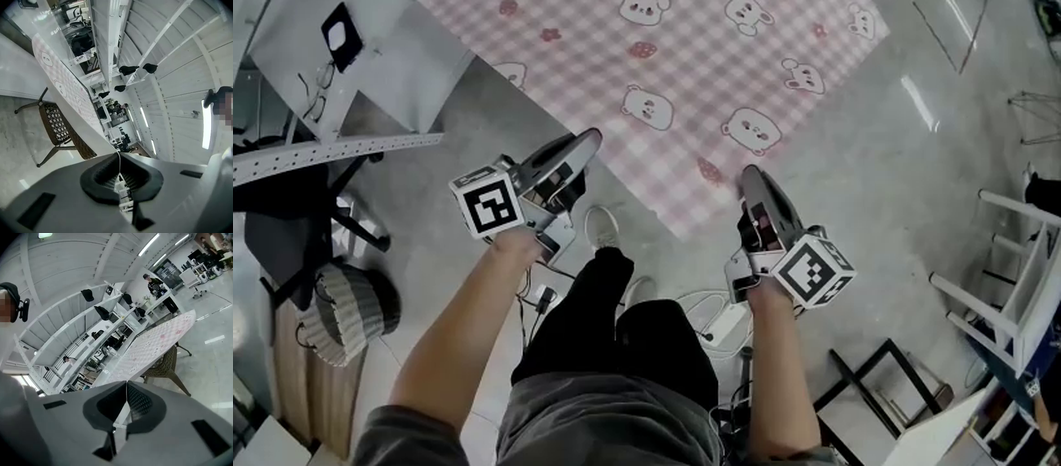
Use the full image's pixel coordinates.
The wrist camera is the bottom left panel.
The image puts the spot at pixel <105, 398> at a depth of 2.6 in.
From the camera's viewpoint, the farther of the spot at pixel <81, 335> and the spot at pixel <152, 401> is the spot at pixel <81, 335>.
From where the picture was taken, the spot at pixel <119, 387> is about 3.3 in away.
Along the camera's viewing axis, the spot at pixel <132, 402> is 3.2 in out.
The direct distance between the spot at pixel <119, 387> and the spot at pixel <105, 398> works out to 1.0 in.
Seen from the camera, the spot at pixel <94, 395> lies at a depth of 2.6 in.
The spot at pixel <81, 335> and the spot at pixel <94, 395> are 58.8 in apart.
